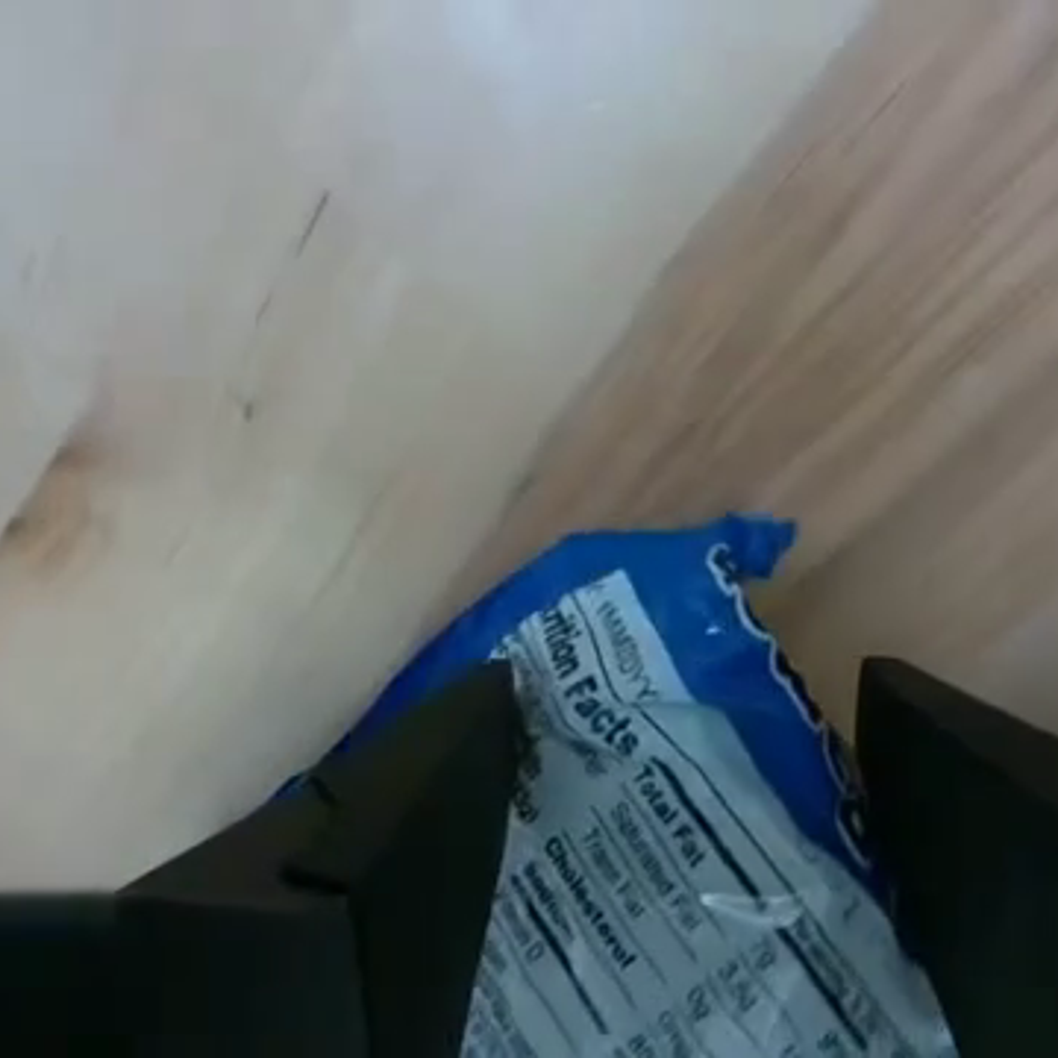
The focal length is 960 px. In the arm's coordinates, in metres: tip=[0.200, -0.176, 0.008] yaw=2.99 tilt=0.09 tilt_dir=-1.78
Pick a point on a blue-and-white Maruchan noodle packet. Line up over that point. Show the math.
Blue-and-white Maruchan noodle packet: pixel (659, 768)
Where the gripper would land: (682, 702)
Offset right in the picture ~ -0.003 m
Offset up in the picture ~ 0.000 m
Picture right, in the arm's axes = (cos(yaw), sin(yaw)) = (cos(2.99), sin(2.99)) = (-0.989, 0.151)
Picture up, in the arm's axes = (-sin(yaw), cos(yaw)) = (-0.151, -0.989)
Move = offset right * picture right + offset up * picture up = -0.003 * (-0.989, 0.151) + 0.000 * (-0.151, -0.989) = (0.003, 0.000) m
Goal = tip + move = (0.200, -0.176) + (0.003, 0.000) = (0.203, -0.176) m
Distance to move = sqrt(0.003**2 + 0.000**2) = 0.003 m
Already lined up (within 0.02 m)? 0.003 < 0.02, so yes
